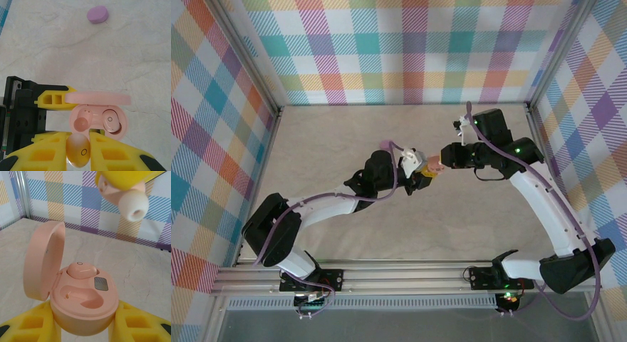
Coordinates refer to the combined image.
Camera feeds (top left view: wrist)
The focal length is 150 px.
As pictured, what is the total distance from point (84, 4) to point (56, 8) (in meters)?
0.12

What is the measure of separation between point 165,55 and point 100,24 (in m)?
0.19

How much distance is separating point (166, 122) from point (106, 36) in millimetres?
262

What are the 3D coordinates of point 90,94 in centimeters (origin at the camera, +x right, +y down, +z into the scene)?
(0.4, 0.7, 11.7)

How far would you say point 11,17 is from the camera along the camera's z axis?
0.64m

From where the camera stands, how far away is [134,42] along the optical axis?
374 mm

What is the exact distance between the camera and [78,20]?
463mm

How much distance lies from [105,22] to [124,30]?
0.07 m

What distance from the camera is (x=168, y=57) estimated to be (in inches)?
13.20

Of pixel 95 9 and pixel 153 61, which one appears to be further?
pixel 95 9

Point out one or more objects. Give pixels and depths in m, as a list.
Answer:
- open case (101, 122): 0.146 m
- closed purple puck-shaped case (97, 14): 0.407 m

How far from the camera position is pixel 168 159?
0.30 m

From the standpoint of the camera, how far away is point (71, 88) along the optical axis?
0.16 m

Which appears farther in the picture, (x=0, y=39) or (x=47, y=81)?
(x=0, y=39)

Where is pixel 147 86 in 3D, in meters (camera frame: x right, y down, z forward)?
(0.142, 0.002, 0.345)

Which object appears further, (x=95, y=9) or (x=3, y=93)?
(x=3, y=93)

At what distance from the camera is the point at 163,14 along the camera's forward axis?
0.35m

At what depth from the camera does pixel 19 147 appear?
0.15 metres
